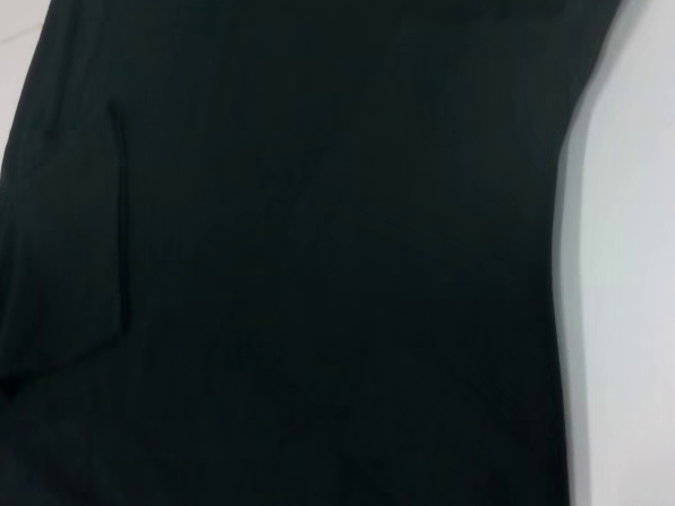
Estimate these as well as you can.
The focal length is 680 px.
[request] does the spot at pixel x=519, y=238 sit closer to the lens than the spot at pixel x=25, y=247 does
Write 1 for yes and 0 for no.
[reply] 1
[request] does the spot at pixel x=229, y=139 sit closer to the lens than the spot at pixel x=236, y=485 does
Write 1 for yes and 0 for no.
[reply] 0
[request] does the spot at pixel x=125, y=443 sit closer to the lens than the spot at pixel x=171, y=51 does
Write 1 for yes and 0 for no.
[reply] 1
